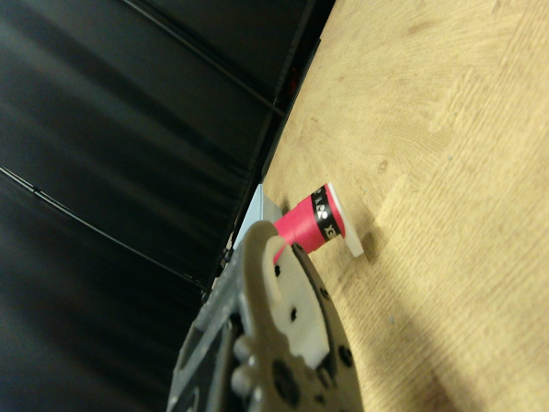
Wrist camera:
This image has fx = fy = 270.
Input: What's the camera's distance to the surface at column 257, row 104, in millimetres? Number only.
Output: 587
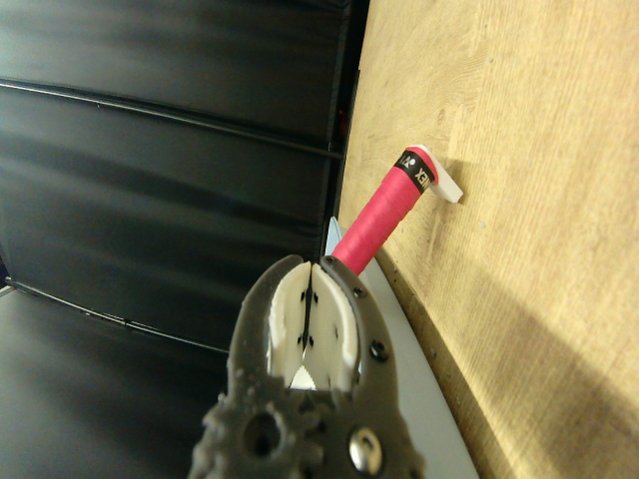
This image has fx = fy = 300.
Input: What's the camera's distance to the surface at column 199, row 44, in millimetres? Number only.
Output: 611
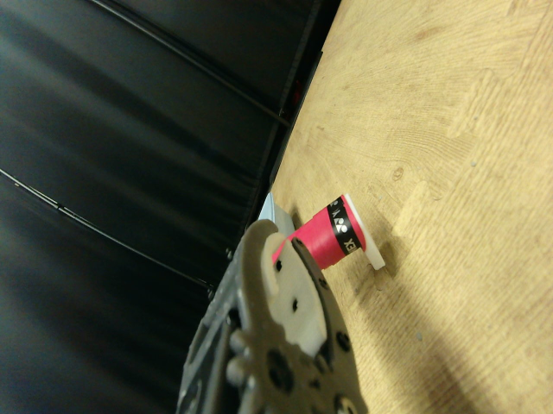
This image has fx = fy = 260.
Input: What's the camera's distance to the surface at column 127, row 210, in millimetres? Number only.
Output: 654
